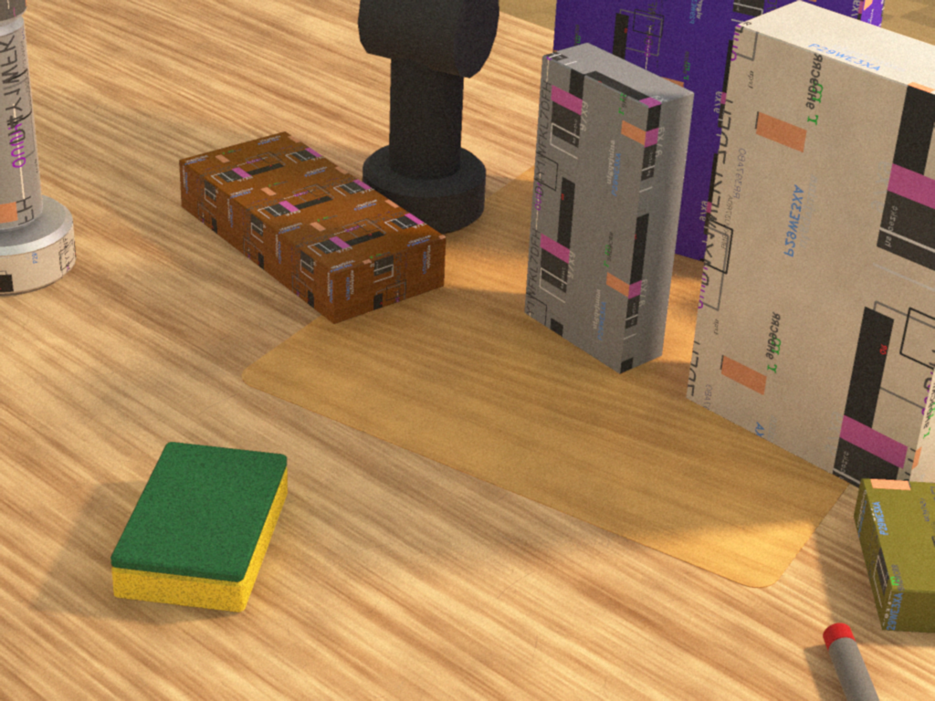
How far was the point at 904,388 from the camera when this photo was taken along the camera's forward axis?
0.884 metres

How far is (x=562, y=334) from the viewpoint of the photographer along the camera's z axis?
41.37 inches

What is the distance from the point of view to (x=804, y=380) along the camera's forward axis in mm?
930

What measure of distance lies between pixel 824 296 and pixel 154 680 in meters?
0.396

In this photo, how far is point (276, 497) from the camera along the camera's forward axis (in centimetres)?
87.4

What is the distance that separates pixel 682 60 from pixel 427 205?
19.5 cm

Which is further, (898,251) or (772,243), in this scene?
(772,243)

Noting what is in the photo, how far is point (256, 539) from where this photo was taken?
834 millimetres

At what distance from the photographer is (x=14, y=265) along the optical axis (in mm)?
1054

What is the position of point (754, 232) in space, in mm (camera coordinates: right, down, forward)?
(155, -64, 917)

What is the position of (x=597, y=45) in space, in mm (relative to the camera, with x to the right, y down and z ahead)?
(85, -199, 1107)

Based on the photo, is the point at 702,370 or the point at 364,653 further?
the point at 702,370

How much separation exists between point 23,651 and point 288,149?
481 millimetres

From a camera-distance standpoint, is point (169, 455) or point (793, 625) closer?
point (793, 625)

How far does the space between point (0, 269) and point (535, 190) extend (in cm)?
33.5

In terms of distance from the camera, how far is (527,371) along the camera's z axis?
1017 mm

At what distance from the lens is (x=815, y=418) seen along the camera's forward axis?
93.4 cm
